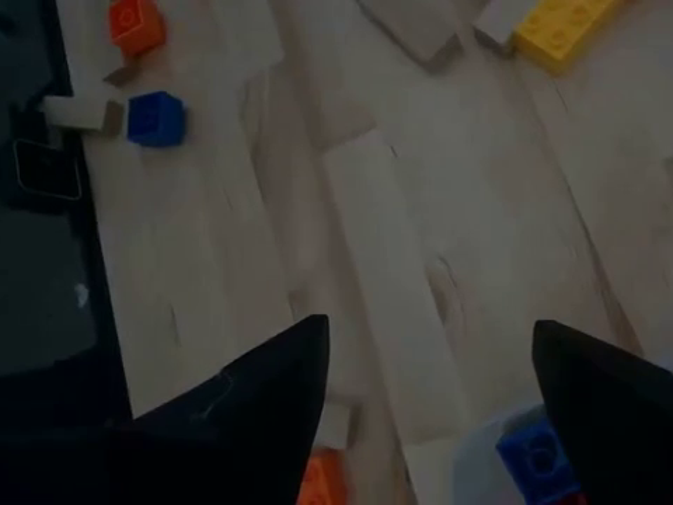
the small blue block at (154, 107) width:
3.9 centimeters
estimated depth of the yellow brick:
24.0 centimeters
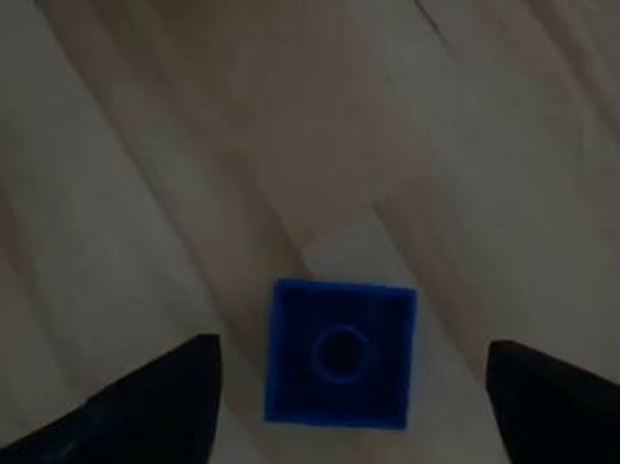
estimated depth of the small blue block:
12.2 centimeters
